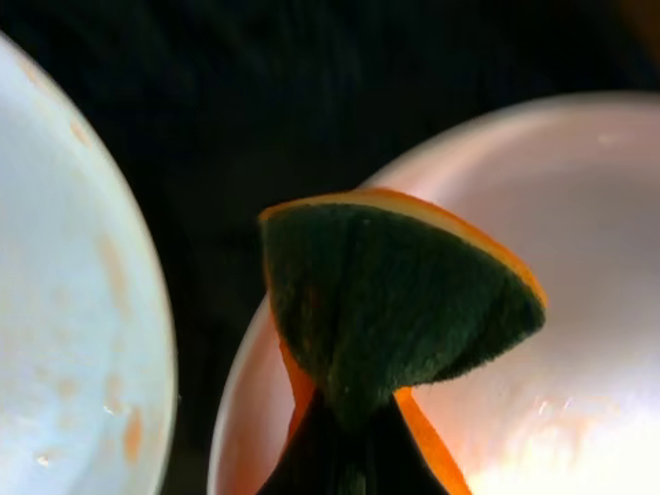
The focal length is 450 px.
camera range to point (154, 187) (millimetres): 125
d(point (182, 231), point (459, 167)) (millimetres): 82
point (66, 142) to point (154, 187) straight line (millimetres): 23
